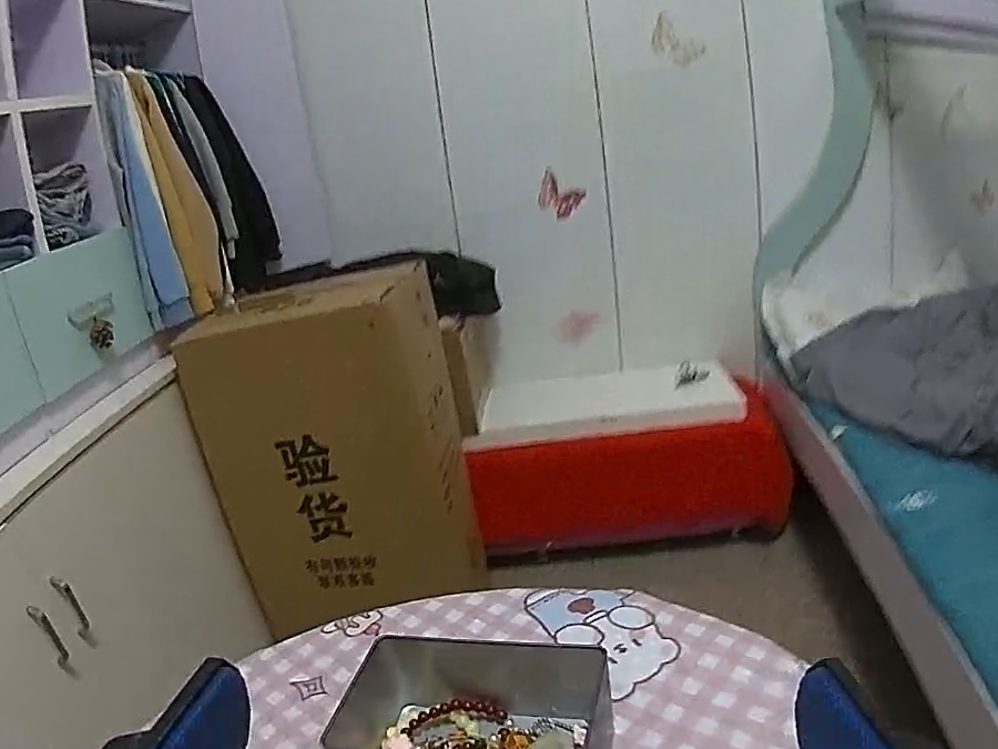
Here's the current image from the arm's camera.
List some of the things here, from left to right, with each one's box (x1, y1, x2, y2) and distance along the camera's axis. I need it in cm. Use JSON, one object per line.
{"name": "folded clothes", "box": [34, 162, 93, 247], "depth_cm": 102.2}
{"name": "hanging jacket", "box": [95, 71, 193, 328], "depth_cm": 120.4}
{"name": "hanging jacket", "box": [124, 71, 225, 316], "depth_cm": 124.6}
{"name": "large cardboard box", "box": [174, 264, 486, 637], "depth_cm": 117.4}
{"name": "hanging jacket", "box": [179, 75, 282, 291], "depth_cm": 151.9}
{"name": "large cardboard box", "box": [439, 316, 491, 437], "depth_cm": 157.3}
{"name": "red storage bench", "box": [467, 382, 794, 555], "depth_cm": 158.9}
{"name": "white pillow", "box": [762, 251, 968, 362], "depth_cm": 160.1}

